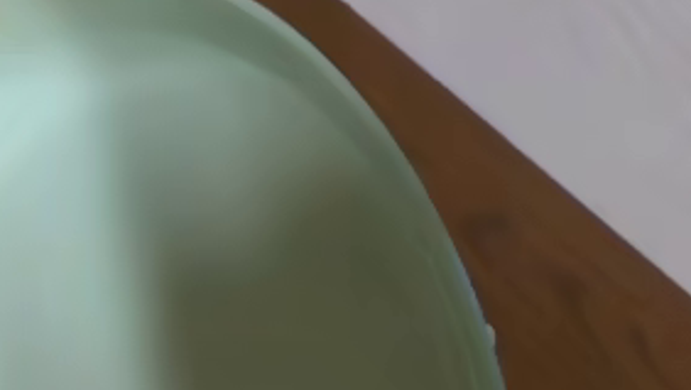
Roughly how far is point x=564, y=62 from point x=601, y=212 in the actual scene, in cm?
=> 14.7
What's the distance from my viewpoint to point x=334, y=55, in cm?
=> 55.5
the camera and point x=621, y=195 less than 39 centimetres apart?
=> no
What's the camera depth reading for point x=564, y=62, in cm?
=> 52.9
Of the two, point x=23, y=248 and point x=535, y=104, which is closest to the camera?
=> point x=23, y=248
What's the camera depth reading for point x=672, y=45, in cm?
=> 48.3
